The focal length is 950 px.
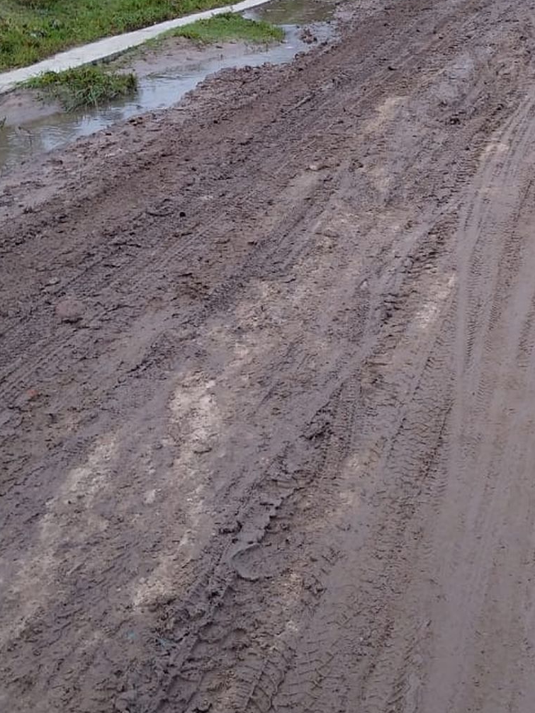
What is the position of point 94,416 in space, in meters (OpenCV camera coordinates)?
(-0.74, 0.25, 4.26)

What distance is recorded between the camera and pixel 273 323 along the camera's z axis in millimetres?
4950

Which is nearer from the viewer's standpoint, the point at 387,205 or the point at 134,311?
the point at 134,311

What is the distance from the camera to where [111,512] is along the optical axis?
12.1ft

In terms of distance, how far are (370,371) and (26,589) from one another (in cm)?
184

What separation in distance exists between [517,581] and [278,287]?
2.46 m

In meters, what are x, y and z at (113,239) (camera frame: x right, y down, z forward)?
(-0.96, -0.74, 6.04)

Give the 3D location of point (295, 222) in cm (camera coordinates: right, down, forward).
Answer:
(18, -87, 616)

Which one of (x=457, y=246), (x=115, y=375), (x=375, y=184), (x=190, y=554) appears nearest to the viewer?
(x=190, y=554)

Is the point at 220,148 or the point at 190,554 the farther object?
the point at 220,148

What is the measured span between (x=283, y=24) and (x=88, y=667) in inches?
453

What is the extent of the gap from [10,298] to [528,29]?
9.07 m

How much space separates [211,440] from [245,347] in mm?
790

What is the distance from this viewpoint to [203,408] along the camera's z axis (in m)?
4.29

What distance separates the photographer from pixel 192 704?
2.93m

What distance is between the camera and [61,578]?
3398 millimetres

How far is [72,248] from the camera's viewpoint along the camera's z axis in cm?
595

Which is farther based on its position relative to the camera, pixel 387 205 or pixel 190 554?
pixel 387 205

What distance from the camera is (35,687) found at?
301 cm

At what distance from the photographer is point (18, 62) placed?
10.7 m

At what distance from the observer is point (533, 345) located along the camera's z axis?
4.61 metres

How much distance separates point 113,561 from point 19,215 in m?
3.67

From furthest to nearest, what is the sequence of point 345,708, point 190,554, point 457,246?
point 457,246 → point 190,554 → point 345,708
